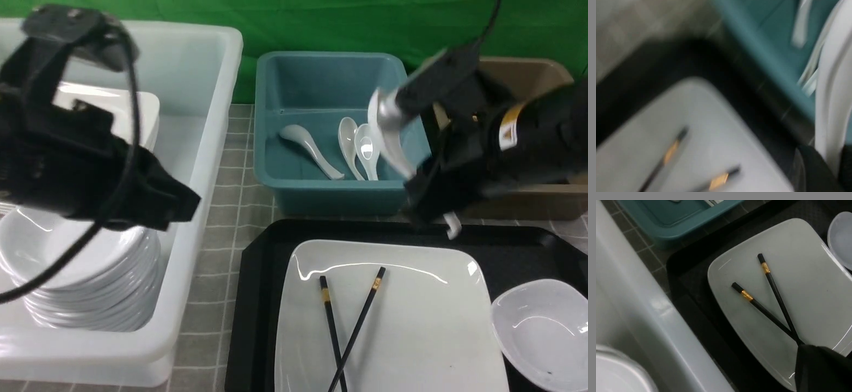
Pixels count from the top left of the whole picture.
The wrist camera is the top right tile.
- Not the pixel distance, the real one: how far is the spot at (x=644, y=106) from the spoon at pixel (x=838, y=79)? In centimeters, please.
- About 22.9cm.
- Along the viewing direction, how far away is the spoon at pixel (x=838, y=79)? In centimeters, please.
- About 10.2cm.
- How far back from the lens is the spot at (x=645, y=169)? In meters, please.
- About 0.273m.
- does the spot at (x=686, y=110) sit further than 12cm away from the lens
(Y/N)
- Y.
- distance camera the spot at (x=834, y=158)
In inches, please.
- About 4.2in.
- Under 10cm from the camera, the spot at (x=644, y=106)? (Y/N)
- N.
